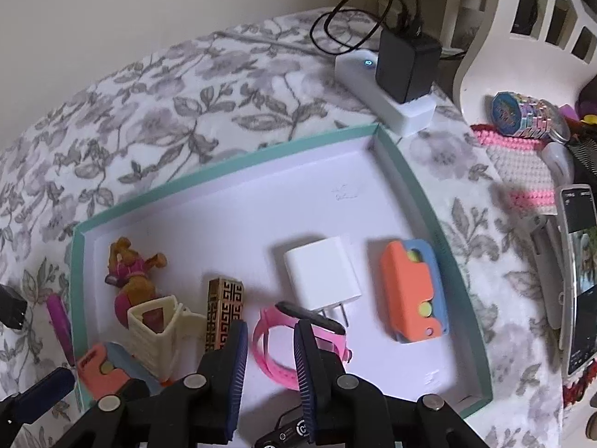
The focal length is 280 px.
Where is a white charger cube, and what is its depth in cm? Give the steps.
Position in the image: (322, 270)
Opposite edges: (311, 243), (333, 307)
Size in the image = sqrt((333 - 311)^2 + (307 - 243)^2) = 68 px
True size: about 4.4 cm
Depth = focal length * true size / size in the image = 280 * 4.4 / 68 = 18.1 cm
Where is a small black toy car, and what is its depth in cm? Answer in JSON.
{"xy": [285, 431], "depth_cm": 14.8}
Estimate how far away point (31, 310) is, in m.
0.25
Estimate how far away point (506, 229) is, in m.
0.19
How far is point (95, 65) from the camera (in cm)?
35.8
